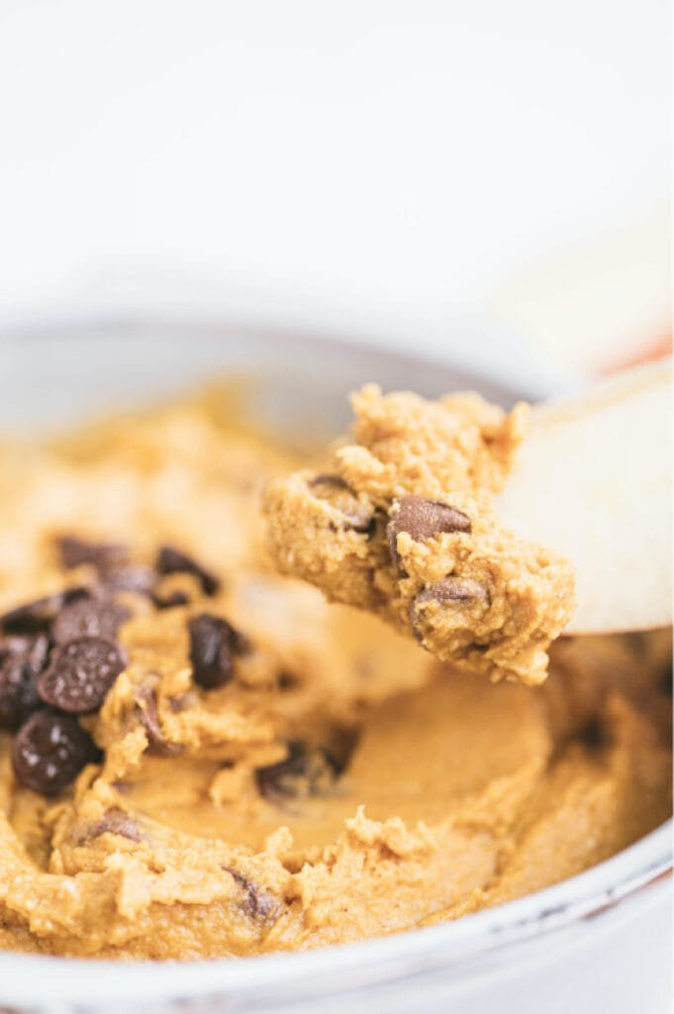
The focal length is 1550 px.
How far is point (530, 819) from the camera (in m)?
0.188
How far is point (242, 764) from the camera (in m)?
0.190
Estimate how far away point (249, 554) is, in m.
0.228
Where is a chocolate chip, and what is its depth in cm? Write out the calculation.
Pixel: (81, 674)
Endpoints: (47, 703), (118, 645)
Apparent size = √((118 - 47)² + (703 - 645)²) = 92 px
True size ≈ 1.1 cm
Depth = focal length · true size / apparent size = 1550 · 1.1 / 92 = 18.5 cm
